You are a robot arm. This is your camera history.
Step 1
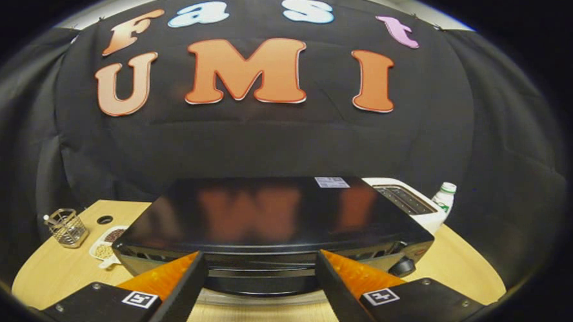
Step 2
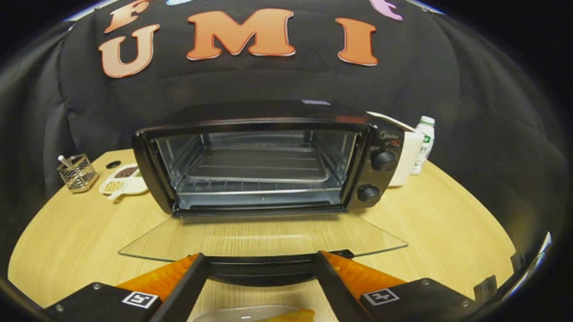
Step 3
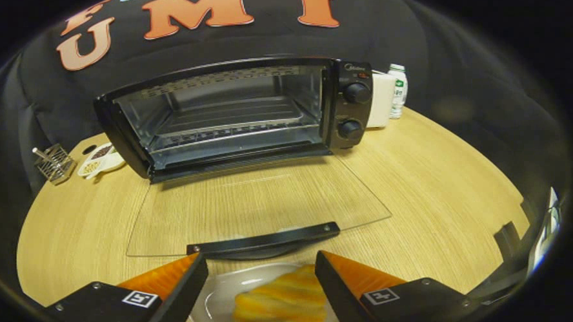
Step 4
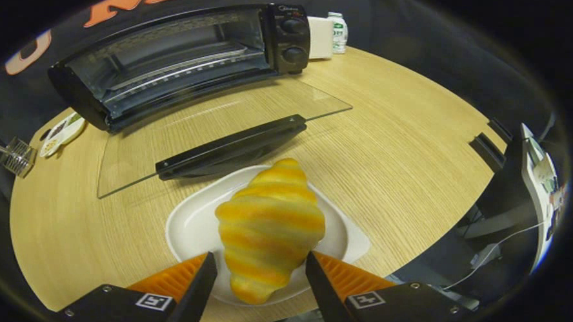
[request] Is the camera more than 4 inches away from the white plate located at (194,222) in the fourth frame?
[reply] Yes
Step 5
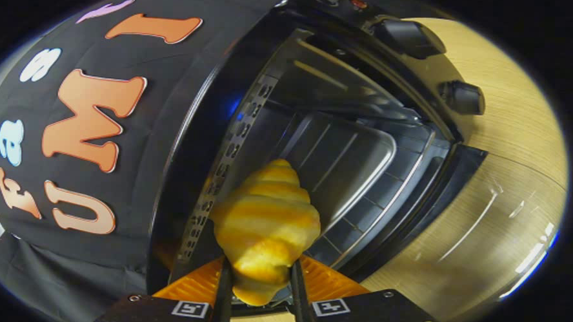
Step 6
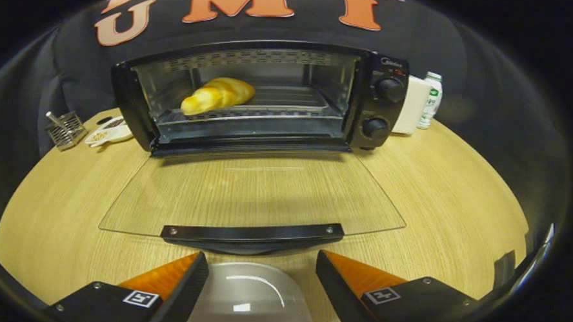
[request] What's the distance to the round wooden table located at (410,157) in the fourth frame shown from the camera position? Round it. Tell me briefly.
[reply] I'd say 9 inches.
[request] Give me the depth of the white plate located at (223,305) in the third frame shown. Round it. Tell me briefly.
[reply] It's 6 inches away.
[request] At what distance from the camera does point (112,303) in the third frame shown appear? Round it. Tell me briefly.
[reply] Its depth is about 2 inches.
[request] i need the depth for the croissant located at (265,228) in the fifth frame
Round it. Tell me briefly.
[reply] That's 4 inches.
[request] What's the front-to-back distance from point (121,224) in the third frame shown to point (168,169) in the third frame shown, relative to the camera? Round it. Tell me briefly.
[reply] My estimate is 3 inches.
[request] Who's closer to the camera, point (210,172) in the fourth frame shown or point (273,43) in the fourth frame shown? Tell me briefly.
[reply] It's point (210,172) in the fourth frame shown.
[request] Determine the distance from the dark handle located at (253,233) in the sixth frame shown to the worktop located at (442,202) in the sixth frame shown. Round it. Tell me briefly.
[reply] I get 11 inches.
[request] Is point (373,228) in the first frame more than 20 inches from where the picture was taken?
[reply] No
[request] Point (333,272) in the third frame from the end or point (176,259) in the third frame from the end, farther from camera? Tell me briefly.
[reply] Point (176,259) in the third frame from the end lies farther out.
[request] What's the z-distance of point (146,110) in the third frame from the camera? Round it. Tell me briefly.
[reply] That's 11 inches.
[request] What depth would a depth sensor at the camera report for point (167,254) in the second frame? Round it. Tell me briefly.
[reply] Looks like 10 inches.
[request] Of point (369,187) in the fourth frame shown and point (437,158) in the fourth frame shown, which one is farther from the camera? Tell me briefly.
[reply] Farther: point (437,158) in the fourth frame shown
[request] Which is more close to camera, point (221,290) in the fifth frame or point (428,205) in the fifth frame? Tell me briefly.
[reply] The closer one is point (221,290) in the fifth frame.
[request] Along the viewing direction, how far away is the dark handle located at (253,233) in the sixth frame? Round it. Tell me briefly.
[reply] The dark handle located at (253,233) in the sixth frame sits about 6 inches away.
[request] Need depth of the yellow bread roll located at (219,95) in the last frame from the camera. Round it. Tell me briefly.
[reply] That's 10 inches.
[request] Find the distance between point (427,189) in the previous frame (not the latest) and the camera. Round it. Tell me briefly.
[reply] Looks like 5 inches.
